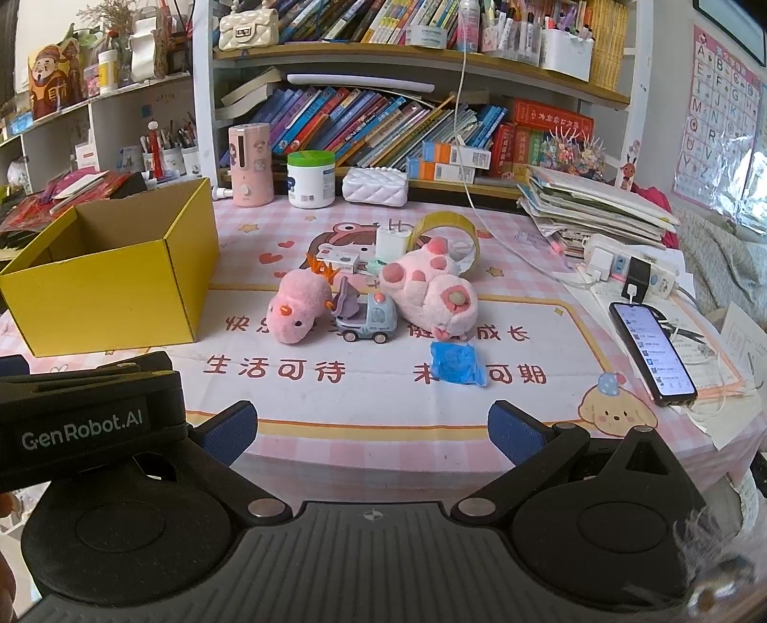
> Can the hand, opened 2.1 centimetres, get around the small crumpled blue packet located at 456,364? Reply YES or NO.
NO
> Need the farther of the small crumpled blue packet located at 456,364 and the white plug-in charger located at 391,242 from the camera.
The farther one is the white plug-in charger.
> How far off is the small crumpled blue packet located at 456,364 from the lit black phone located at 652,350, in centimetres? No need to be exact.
~26 centimetres
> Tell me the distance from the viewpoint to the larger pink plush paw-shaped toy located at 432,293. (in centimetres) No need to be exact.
Close to 34 centimetres.
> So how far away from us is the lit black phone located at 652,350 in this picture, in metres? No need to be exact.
Around 0.33 metres.
